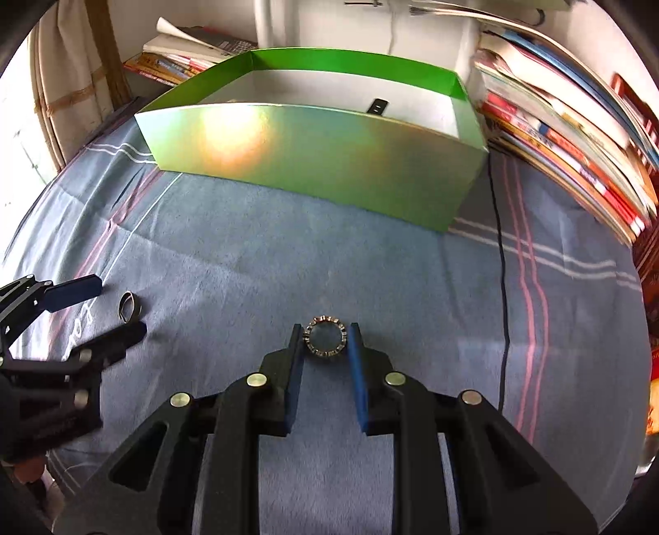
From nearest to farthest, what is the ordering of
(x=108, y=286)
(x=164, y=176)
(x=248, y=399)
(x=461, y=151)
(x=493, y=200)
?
(x=248, y=399) → (x=461, y=151) → (x=108, y=286) → (x=493, y=200) → (x=164, y=176)

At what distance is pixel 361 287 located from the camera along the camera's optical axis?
144 mm

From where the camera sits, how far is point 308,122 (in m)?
0.125

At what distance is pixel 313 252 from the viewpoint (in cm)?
15.6

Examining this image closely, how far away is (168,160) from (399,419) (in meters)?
0.258

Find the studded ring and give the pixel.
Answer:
(325, 338)

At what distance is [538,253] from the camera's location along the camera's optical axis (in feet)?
0.510

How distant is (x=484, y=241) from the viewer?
0.161 m

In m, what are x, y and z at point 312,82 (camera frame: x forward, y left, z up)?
(0.265, 0.017, 0.239)

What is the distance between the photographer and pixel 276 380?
78 millimetres

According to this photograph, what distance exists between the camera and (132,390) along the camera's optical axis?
0.107 m

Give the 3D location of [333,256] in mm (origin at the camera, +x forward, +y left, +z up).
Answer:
(155, -5, 7)

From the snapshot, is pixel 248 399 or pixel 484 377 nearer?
pixel 248 399

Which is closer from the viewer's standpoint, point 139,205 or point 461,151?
point 461,151

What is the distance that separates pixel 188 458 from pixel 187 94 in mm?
298

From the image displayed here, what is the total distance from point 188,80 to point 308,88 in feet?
0.510

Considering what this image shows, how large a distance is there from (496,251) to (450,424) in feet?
0.466

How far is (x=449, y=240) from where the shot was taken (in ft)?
0.529
